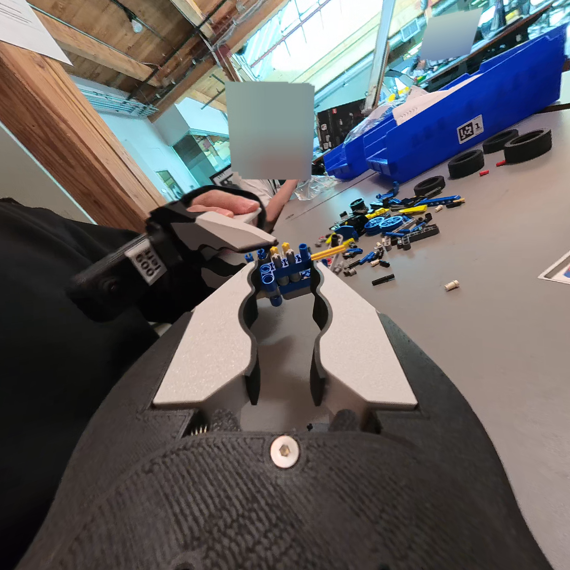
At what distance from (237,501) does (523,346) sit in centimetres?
17.8

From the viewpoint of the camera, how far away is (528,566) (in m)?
0.039

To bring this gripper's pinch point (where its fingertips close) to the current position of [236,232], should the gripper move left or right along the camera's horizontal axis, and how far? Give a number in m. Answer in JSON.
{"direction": "left", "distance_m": 0.033}

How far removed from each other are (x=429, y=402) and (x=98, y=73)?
5406 mm

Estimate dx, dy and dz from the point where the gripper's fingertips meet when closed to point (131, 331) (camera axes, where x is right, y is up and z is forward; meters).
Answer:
(-0.205, -0.076, 0.166)

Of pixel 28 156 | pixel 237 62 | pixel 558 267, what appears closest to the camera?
pixel 558 267

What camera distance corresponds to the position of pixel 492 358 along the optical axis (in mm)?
145

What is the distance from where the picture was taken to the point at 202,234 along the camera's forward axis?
0.180 meters

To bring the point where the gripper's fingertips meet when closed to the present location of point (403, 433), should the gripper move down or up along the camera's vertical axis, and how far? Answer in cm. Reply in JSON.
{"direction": "down", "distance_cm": 5.0}

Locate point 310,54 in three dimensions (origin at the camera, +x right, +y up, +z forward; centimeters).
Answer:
(53.1, 471.0, 488.6)

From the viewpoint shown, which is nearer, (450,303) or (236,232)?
(236,232)

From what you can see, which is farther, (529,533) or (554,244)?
(554,244)

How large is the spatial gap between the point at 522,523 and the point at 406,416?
2.3cm

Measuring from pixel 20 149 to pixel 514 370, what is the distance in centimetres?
347.2

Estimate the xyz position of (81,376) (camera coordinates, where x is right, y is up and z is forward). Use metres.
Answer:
(-0.206, -0.093, 0.242)

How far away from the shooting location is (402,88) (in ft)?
11.799

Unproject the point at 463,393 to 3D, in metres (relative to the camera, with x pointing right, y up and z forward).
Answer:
(0.103, -0.063, 0.138)

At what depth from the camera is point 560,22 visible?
3.260 metres

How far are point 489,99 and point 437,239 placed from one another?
0.344m

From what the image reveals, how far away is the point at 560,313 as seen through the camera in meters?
0.145

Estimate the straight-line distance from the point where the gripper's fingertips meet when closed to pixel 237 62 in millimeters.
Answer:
6045

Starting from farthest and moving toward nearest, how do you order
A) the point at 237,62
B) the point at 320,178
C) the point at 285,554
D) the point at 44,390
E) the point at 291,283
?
the point at 237,62
the point at 320,178
the point at 44,390
the point at 291,283
the point at 285,554

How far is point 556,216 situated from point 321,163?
51.08 inches

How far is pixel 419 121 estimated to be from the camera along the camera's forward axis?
42.9cm

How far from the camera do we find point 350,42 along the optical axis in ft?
15.457

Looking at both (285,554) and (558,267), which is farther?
(558,267)

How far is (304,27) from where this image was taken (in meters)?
4.667
